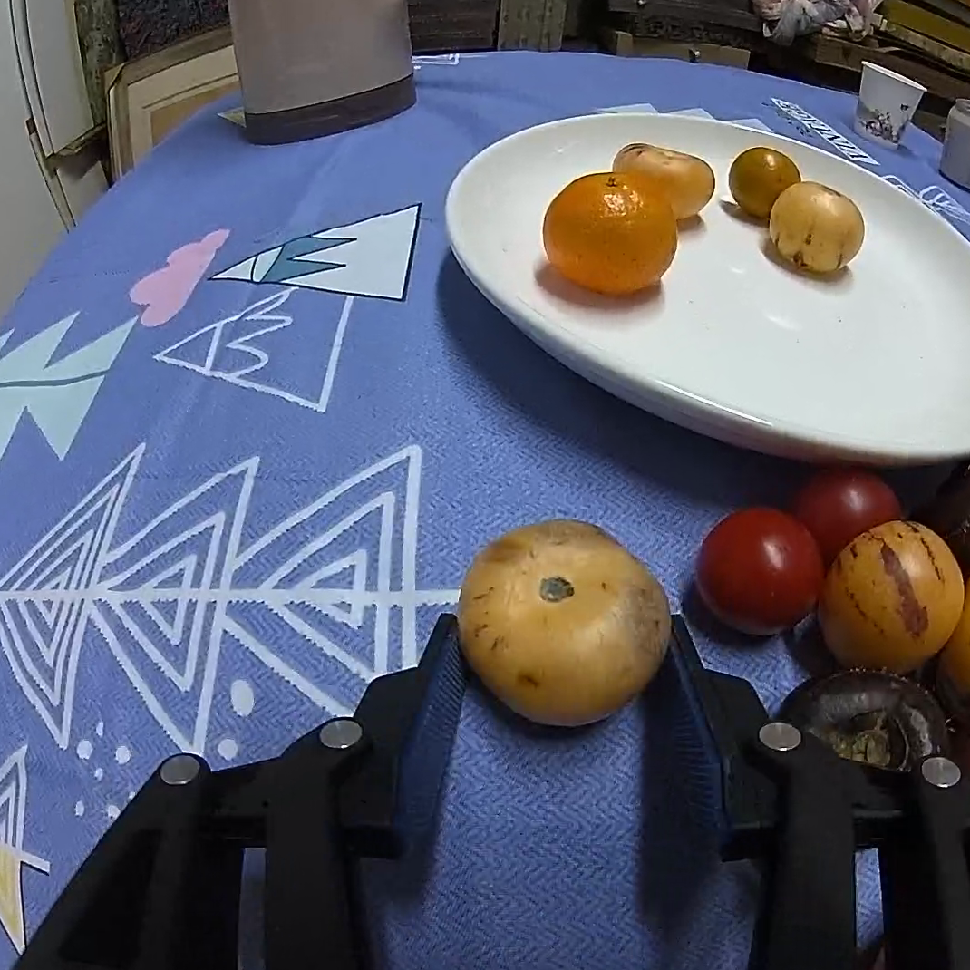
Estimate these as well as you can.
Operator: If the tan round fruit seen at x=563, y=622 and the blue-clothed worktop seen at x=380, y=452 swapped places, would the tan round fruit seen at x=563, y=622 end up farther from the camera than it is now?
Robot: yes
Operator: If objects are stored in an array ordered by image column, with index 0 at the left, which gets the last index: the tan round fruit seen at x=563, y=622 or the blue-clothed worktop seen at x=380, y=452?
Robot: the tan round fruit
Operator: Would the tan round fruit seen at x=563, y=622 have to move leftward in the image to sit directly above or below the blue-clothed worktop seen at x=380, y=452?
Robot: yes
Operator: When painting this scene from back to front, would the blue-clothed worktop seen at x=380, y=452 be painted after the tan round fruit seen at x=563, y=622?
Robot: no
